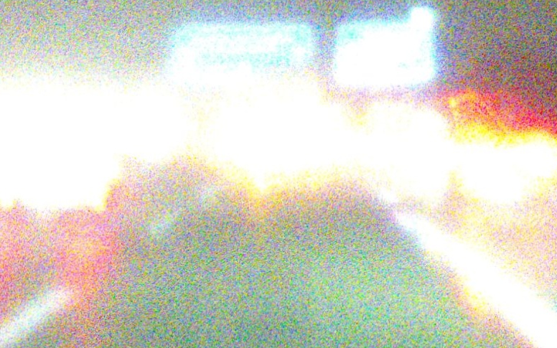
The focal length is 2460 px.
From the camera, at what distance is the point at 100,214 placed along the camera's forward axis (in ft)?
107

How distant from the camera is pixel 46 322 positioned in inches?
727

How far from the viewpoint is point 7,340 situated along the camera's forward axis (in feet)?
54.5

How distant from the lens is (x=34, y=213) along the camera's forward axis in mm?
32499

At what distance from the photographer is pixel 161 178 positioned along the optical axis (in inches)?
1289

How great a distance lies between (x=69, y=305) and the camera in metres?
20.2

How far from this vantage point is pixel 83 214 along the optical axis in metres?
32.6

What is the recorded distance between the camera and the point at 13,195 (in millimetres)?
32560
